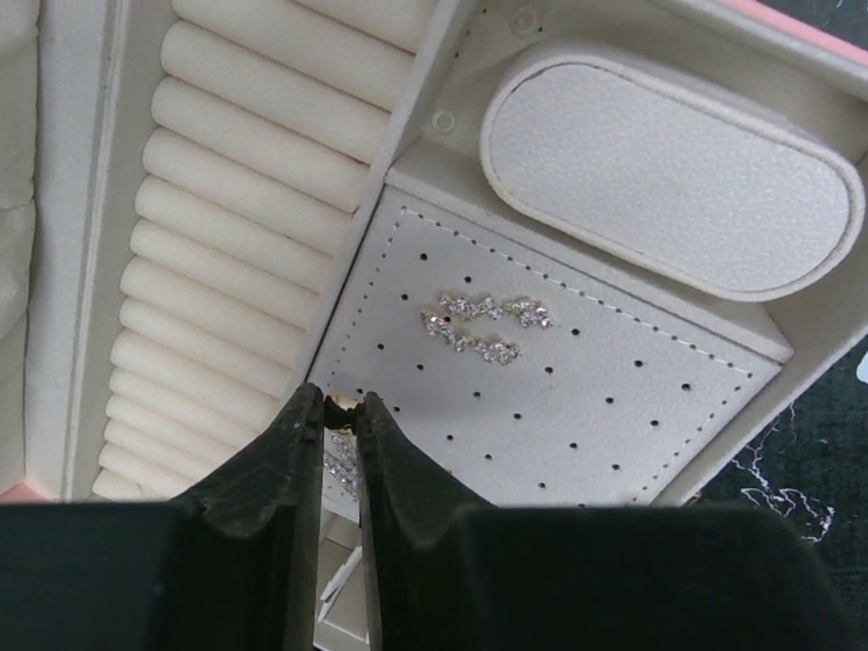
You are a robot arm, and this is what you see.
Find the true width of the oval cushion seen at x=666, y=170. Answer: 1.3 in
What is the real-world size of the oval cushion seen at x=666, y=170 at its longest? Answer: 2.8 in
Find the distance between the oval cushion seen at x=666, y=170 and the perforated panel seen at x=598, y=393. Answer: 2.2 in
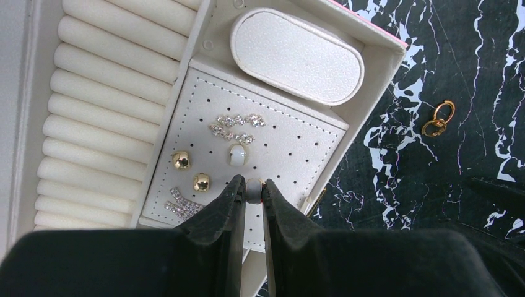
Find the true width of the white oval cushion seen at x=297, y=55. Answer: 1.3 in
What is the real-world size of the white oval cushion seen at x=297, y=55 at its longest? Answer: 2.8 in
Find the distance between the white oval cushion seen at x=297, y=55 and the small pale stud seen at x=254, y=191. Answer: 2.8 in
